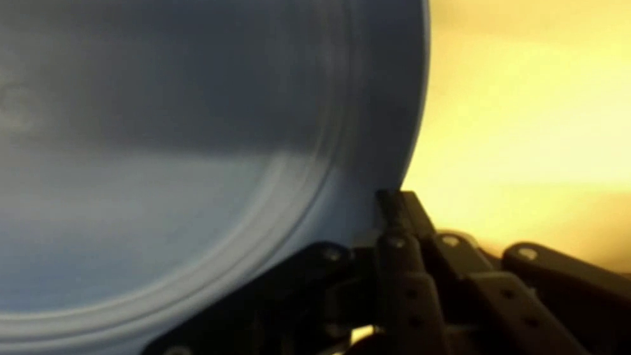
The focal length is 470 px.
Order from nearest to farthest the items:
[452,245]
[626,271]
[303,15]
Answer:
[452,245] → [303,15] → [626,271]

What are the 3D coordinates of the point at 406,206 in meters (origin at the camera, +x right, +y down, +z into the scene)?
(0.030, 0.009, 0.152)

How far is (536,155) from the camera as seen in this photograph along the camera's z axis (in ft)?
0.691

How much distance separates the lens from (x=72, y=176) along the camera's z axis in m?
0.172

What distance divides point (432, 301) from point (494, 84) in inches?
4.79

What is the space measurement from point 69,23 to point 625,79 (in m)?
0.217

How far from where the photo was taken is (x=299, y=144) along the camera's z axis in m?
0.181

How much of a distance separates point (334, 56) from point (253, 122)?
39 millimetres

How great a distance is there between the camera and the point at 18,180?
169mm

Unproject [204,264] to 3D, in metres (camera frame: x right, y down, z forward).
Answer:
(-0.047, 0.036, 0.197)

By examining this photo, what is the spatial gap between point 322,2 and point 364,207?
7.6 cm

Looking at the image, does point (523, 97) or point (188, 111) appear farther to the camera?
point (523, 97)

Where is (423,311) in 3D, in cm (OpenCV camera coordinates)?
(2.1, 2.6, 9.3)

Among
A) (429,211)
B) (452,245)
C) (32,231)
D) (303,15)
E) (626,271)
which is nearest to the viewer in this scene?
(452,245)

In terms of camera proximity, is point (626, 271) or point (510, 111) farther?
point (626, 271)

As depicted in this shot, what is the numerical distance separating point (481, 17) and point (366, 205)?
8.2 centimetres

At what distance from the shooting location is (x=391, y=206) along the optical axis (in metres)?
0.152

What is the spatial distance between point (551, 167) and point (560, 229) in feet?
0.131

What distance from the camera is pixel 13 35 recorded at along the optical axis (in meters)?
0.146

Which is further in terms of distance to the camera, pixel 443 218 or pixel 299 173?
pixel 443 218

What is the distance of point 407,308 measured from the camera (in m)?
0.094

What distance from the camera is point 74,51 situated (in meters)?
0.152

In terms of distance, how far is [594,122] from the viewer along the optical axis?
0.208 metres
